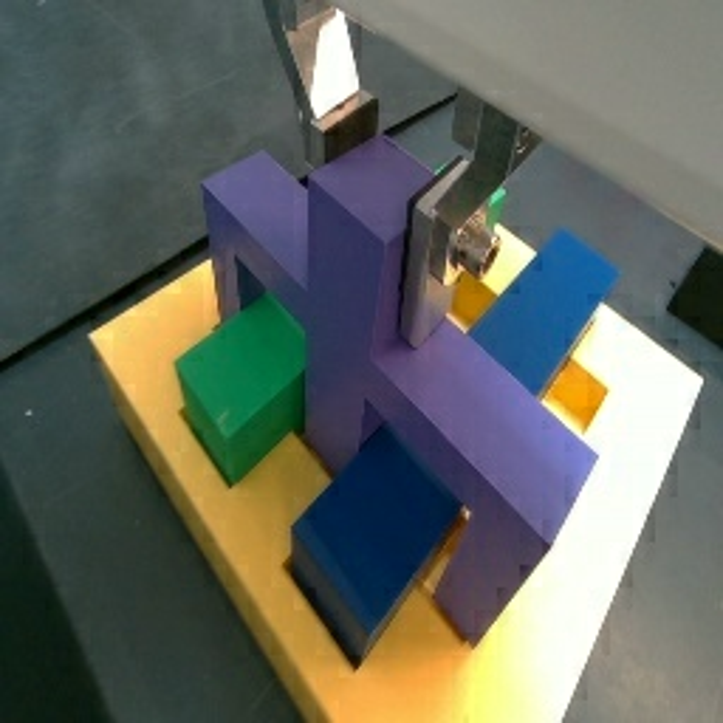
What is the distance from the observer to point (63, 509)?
0.746 feet

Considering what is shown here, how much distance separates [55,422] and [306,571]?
0.611 feet

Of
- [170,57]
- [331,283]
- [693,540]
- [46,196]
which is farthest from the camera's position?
[170,57]

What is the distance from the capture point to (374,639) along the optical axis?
14.6 centimetres

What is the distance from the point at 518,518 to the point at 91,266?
0.288 m

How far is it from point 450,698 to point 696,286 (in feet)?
1.042

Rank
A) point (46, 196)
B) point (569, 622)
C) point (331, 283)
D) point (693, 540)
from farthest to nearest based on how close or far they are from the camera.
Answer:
point (46, 196)
point (693, 540)
point (569, 622)
point (331, 283)

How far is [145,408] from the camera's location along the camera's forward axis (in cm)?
20.0

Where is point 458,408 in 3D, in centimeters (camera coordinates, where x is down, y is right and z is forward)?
(1.0, 3.1, 13.2)

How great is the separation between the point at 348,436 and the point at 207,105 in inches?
10.19

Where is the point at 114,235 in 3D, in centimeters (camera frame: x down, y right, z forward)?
(-6.6, -16.2, 29.8)

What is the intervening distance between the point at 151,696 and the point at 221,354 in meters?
0.115

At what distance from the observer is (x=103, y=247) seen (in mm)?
294

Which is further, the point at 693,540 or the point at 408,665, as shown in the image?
the point at 693,540

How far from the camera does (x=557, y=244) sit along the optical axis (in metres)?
0.243

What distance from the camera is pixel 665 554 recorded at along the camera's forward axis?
0.806 feet

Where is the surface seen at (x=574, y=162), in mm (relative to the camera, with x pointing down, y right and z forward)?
(-160, 233, 462)

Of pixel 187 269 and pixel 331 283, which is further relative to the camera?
pixel 187 269

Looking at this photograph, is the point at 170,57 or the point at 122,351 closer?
the point at 122,351

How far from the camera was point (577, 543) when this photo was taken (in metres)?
0.186

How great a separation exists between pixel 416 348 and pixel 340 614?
0.230 feet

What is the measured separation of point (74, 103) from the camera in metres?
0.284

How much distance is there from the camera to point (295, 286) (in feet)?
0.512
